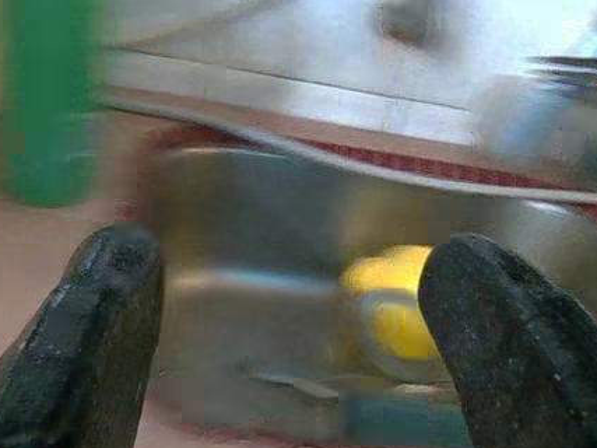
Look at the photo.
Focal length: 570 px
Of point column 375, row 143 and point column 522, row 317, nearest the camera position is point column 522, row 317.
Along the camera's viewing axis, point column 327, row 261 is 55 centimetres out.
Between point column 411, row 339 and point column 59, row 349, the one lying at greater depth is point column 411, row 339.
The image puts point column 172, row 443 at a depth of 20 centimetres.
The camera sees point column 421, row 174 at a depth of 51 centimetres.
